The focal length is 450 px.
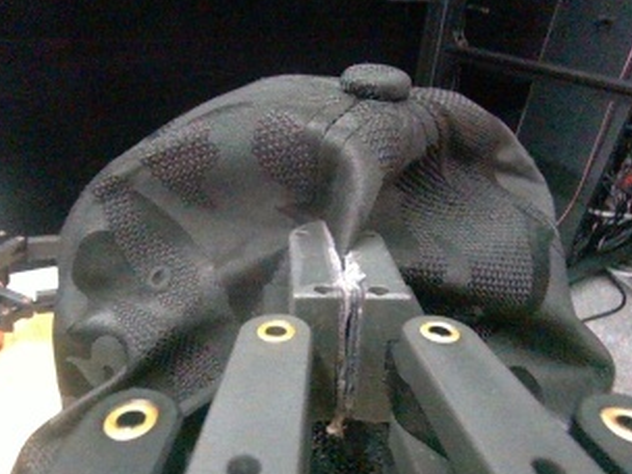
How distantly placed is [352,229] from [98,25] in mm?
1017

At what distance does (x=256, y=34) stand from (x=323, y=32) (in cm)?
19.5

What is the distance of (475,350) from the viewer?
69 millimetres

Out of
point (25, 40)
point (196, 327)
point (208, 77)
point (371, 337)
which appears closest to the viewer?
point (371, 337)

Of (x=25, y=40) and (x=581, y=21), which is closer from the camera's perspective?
(x=25, y=40)

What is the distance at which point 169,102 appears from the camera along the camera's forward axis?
1.058m

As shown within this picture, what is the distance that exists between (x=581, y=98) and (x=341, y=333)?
141.8cm

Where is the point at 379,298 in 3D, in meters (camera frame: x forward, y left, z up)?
(0.081, -0.011, -0.011)

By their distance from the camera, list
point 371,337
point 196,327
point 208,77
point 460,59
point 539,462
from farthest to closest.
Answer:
point 460,59 → point 208,77 → point 196,327 → point 371,337 → point 539,462

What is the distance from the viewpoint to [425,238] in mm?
126

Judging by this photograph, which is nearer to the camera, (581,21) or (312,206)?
(312,206)

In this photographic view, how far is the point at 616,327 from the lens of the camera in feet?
5.132

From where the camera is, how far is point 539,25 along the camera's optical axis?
119.6 centimetres

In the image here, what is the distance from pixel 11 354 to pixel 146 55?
749mm

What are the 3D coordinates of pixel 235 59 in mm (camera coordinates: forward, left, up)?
(1102, 197, 437)

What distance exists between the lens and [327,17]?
118.5cm

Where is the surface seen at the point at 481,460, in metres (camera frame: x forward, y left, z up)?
(0.051, -0.018, -0.025)

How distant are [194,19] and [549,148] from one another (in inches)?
41.59

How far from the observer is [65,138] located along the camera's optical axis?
0.959 meters

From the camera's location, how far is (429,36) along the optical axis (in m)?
1.345

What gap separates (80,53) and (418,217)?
39.57 inches

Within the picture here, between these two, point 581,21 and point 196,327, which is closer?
point 196,327

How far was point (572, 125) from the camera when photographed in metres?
1.297
